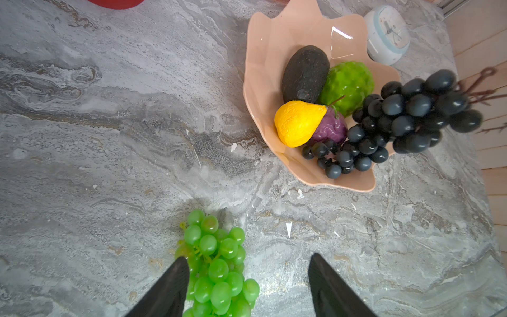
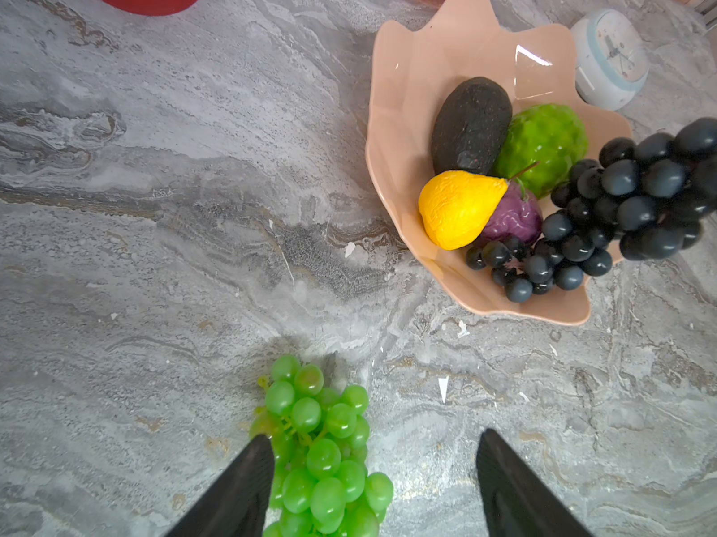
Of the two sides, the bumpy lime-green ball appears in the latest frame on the right.
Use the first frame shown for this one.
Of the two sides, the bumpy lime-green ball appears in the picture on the right.
